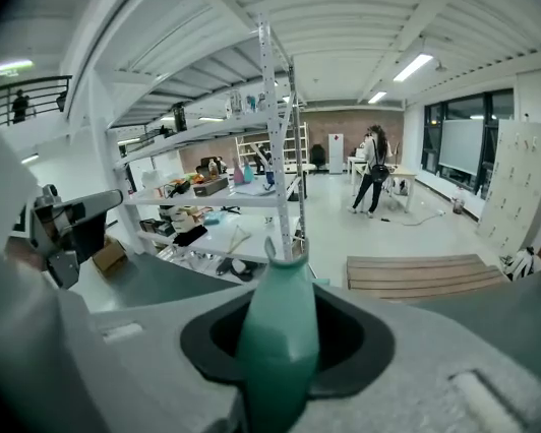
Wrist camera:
The range from the camera to the surface at column 335, row 253 is 1.8 m.
The range from the camera to the surface at column 382, row 85 is 2.5 m.
The range from the camera to the surface at column 307, row 119 is 4.8 m.
The range from the camera to the surface at column 214, row 199 is 0.9 m.
The range from the camera to the surface at column 409, row 107 is 3.3 m.
